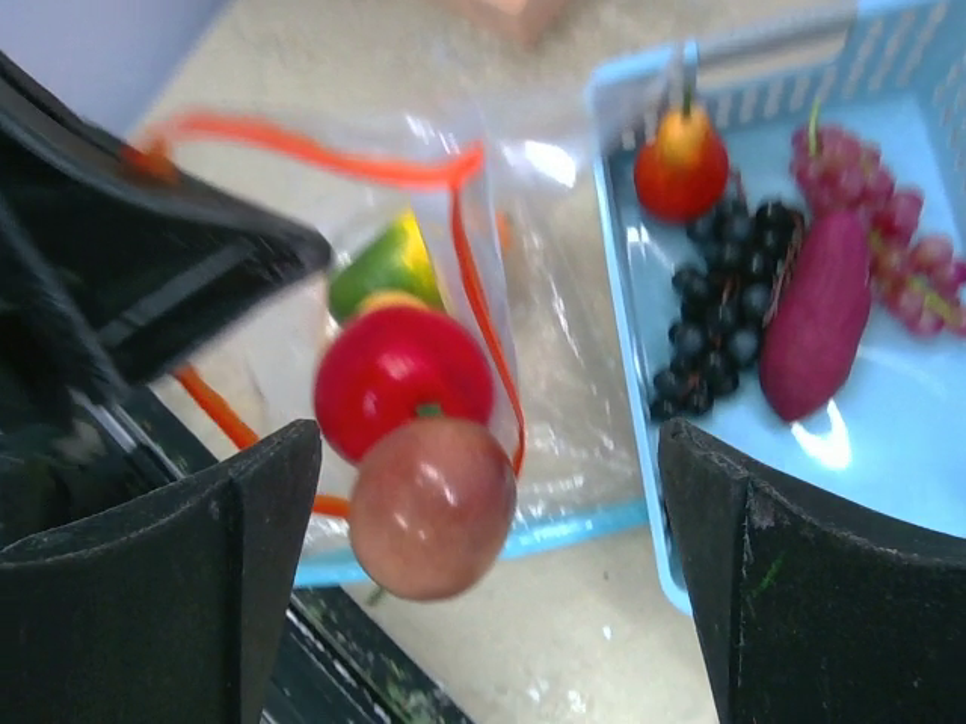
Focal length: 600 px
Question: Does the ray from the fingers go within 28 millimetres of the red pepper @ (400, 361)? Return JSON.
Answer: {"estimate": false}

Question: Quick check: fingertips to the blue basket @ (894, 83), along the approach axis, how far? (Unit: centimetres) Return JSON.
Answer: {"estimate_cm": 27.4}

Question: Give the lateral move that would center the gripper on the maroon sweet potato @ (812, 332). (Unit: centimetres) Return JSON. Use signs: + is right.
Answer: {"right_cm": 16.9}

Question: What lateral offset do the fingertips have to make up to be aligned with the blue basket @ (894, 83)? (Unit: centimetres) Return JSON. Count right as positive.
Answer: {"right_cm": 24.4}

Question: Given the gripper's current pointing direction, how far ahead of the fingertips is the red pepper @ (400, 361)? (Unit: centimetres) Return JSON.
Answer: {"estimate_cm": 6.9}

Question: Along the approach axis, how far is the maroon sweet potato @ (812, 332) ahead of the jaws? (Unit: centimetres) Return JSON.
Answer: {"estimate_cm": 12.7}

